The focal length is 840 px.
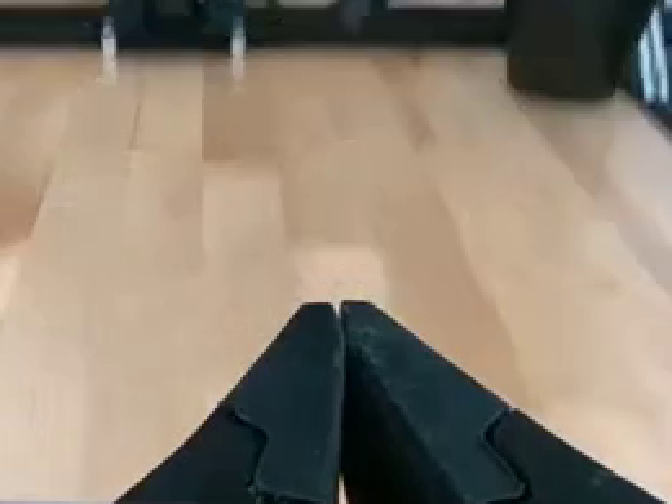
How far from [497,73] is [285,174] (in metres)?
0.257

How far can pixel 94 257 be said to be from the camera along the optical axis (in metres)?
0.429

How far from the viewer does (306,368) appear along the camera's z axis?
8.4cm

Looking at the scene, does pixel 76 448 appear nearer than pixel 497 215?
Yes

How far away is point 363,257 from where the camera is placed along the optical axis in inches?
17.65

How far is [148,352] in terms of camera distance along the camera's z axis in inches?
14.68

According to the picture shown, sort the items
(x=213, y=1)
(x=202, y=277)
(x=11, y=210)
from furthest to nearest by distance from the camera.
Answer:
(x=213, y=1), (x=11, y=210), (x=202, y=277)

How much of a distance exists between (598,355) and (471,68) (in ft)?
1.177

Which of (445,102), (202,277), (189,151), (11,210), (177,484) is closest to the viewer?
(177,484)

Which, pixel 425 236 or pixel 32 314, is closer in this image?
pixel 32 314

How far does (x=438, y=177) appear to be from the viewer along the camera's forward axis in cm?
53.1

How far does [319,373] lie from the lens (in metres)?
0.083

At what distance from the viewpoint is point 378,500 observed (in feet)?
0.267

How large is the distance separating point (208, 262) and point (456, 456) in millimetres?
375

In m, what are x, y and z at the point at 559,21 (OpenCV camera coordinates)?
(0.156, -0.163, 0.599)

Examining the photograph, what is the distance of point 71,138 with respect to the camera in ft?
1.778

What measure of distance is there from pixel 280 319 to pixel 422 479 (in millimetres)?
335

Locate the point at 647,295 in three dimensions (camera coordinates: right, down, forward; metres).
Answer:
(0.155, 0.021, 0.440)

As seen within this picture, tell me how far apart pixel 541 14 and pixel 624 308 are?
26.3 centimetres

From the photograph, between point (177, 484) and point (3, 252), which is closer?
point (177, 484)

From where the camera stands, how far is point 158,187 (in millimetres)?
497

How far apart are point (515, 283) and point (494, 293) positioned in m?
0.017

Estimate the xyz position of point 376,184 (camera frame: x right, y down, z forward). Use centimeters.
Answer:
(2.3, -4.1, 51.5)
